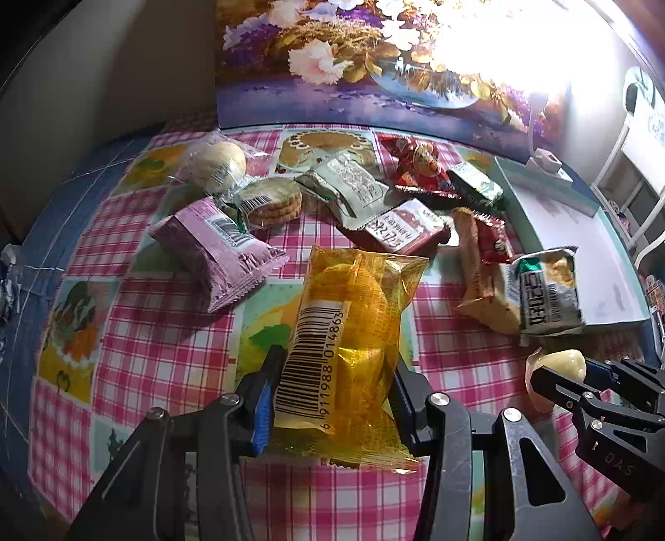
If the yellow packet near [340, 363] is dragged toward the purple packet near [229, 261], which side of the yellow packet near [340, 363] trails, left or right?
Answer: right
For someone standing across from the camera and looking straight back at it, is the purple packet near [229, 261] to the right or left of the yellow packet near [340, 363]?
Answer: right
